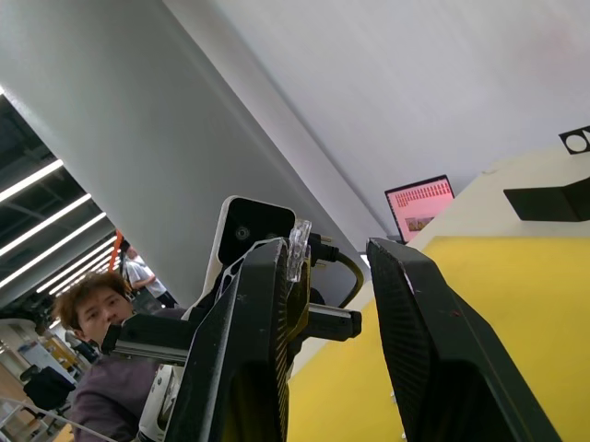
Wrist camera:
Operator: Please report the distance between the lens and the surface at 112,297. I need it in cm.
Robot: 100.4 centimeters
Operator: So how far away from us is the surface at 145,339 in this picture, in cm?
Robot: 14.8 centimeters
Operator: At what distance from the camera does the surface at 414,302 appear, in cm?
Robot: 6.7 centimeters
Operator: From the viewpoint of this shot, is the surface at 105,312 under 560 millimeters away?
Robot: no
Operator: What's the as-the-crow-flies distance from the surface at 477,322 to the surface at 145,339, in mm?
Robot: 129 millimeters
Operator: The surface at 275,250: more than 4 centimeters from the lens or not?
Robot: yes
